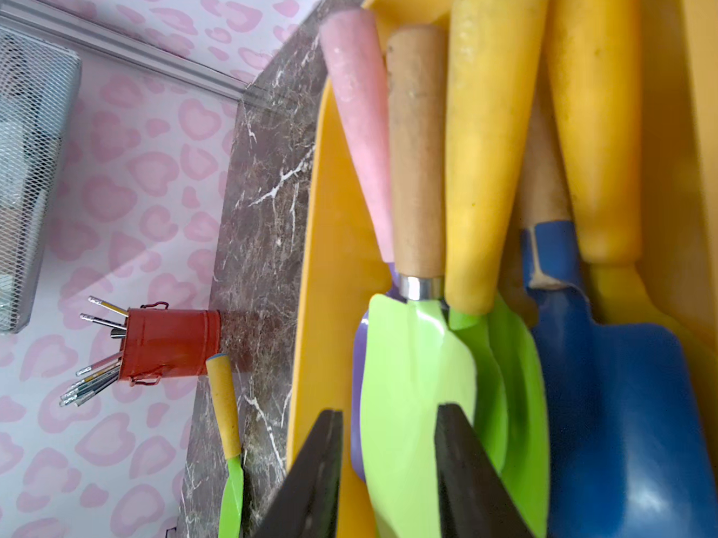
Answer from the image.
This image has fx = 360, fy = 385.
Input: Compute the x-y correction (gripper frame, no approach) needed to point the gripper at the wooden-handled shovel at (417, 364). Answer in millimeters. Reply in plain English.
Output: To line the gripper up with the wooden-handled shovel at (417, 364) in its own frame, it should move 13 millimeters right and 22 millimeters down.
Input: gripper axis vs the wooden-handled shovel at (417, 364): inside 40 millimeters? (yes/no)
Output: Yes.
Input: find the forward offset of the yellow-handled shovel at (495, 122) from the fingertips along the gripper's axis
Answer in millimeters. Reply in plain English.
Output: The forward distance from the fingertips along the approach axis to the yellow-handled shovel at (495, 122) is 39 millimeters.
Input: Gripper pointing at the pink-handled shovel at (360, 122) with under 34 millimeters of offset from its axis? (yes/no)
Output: No.
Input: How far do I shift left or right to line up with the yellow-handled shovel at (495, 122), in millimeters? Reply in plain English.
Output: To line the gripper up with the yellow-handled shovel at (495, 122), it needs to move 31 millimeters right.
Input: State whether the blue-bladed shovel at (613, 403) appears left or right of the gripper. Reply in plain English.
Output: Compared with the jaws, the blue-bladed shovel at (613, 403) is off to the right.
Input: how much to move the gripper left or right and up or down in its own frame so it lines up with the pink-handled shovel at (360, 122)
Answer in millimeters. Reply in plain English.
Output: To center the pink-handled shovel at (360, 122) on the tool axis, the gripper moves 10 millimeters left and 54 millimeters up.
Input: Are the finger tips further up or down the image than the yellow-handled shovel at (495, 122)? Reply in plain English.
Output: The finger tips are further down in the image.
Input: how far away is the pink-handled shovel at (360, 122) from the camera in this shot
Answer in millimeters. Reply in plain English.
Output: In camera coordinates, the pink-handled shovel at (360, 122) has a depth of 156 millimeters.
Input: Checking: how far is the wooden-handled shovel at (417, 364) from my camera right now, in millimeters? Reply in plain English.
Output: The wooden-handled shovel at (417, 364) has a depth from the camera of 142 millimeters.
